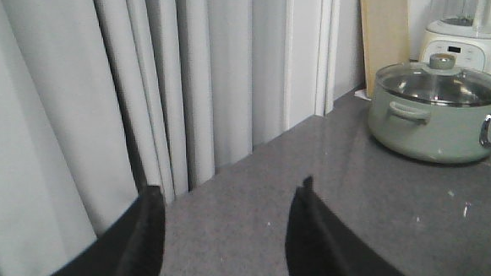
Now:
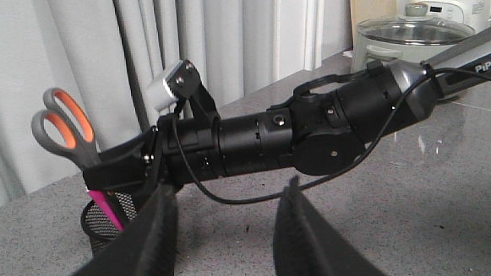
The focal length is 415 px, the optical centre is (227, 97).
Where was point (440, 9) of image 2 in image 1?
[459, 50]
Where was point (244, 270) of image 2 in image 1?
out of view
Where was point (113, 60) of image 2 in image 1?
[111, 133]
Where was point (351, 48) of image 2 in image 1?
[362, 87]
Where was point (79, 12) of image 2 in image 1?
[72, 85]
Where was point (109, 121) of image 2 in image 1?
[106, 199]
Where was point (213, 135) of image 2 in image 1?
moved
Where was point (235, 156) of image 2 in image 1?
moved
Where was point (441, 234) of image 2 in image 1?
out of view
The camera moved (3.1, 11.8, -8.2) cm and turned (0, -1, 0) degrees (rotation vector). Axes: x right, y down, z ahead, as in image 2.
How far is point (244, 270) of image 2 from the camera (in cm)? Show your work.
Match in image 1: out of view, so can't triangulate
Estimated depth ≈ 47.5 cm
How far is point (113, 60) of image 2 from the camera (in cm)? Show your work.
Match in image 1: (111, 133)
Lens distortion: small
With the camera's turn undone = (111, 133) rotated by (0, 1, 0) degrees = (119, 133)
Shift in y = 133 − 60 = 73 px
Pixels from centre = 133 − 97 = 36 px
Depth = (focal length × move down − pixels from centre × move ahead) / shift = (415 × 11.8 − 36 × (-8.2)) / 73 = (4897 − (-295.2)) / 73 = 5192.2 / 73 = 71.1 cm
